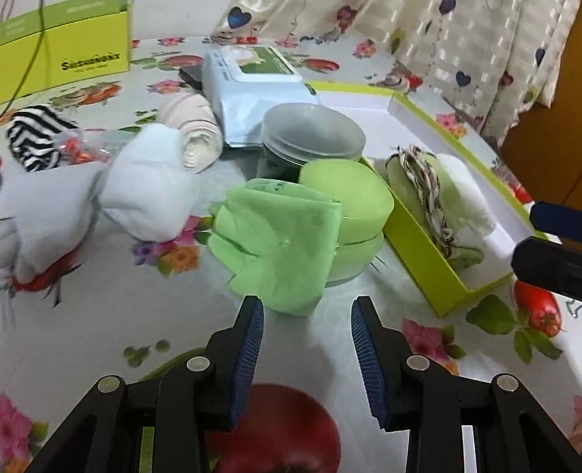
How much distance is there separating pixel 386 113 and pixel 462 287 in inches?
11.59

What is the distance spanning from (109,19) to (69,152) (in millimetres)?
267

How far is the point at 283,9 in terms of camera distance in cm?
48.1

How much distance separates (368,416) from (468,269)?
0.142m

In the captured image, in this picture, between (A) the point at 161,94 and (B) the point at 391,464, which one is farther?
(A) the point at 161,94

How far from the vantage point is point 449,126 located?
1.233 feet

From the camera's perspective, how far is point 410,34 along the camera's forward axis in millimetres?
543

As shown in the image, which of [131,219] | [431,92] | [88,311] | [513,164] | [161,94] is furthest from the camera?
[513,164]

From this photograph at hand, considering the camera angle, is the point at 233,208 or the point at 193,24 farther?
the point at 193,24

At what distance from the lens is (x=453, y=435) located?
0.048 m

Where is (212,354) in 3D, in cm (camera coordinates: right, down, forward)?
(-2.4, 3.5, 8.5)

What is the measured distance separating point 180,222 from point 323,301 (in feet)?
0.321

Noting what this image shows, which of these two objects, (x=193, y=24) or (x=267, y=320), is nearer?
(x=267, y=320)

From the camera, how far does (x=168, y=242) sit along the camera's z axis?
0.182 metres

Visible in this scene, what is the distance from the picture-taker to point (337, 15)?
523 mm

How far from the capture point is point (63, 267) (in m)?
0.152

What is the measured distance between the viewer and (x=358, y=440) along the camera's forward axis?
0.123 m

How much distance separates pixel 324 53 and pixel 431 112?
27.2cm

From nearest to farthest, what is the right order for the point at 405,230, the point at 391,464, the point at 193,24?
the point at 391,464 → the point at 405,230 → the point at 193,24

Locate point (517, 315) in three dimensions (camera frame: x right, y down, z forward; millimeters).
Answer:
(179, 65, 188)

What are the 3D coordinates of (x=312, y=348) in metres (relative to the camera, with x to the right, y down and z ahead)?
(0.011, 0.059, 0.154)

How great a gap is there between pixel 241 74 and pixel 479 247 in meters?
0.230

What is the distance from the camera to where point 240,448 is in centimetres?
11.3
